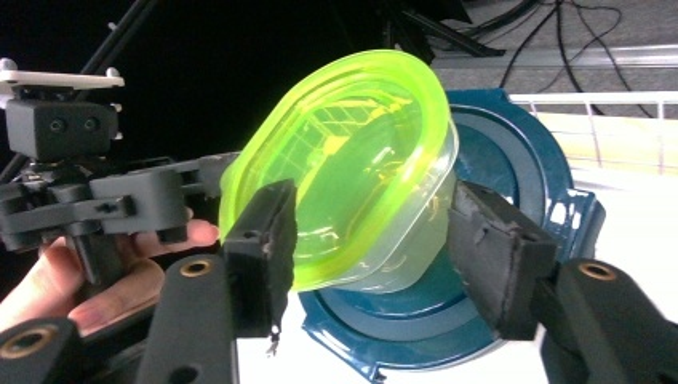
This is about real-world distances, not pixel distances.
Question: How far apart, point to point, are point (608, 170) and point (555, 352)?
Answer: 388 mm

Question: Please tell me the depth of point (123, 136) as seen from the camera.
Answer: 1000 mm

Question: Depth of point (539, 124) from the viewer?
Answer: 160 mm

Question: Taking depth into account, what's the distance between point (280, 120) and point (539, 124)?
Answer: 124 mm

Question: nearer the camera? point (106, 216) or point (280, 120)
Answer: point (106, 216)

